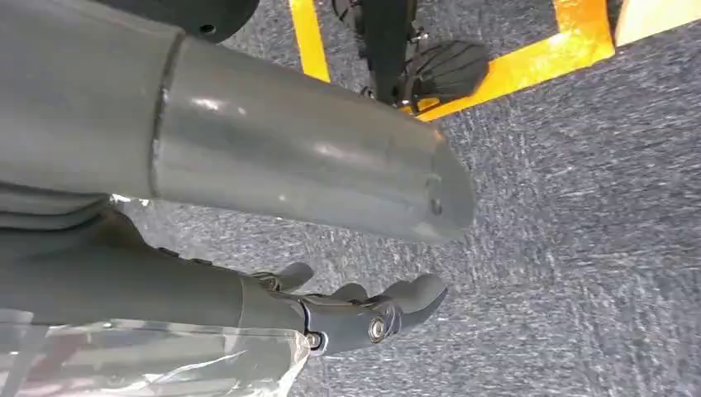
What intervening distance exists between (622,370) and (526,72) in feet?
1.495

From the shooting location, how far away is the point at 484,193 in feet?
1.924

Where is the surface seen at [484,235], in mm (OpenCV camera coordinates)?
(221, 56, 589)

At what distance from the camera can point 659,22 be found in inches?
18.16

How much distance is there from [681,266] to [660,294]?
4.5cm

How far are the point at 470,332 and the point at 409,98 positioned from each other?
0.412m

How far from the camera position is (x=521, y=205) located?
557 mm

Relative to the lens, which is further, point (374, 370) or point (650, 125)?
point (374, 370)

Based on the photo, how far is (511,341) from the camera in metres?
0.578

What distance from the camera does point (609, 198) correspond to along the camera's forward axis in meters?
0.499

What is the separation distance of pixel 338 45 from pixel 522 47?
0.343 meters

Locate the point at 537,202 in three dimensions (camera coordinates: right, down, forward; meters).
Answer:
(0.286, 0.002, 0.545)

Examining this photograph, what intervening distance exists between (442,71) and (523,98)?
134 mm

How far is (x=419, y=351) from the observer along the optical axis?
2.177 ft

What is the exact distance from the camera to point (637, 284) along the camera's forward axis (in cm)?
48.9

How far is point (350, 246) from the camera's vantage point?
732mm

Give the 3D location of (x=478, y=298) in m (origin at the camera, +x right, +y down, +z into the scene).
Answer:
(0.215, 0.165, 0.602)

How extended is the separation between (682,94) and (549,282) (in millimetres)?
302

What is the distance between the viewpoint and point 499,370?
23.24 inches

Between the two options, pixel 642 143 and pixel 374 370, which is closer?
pixel 642 143
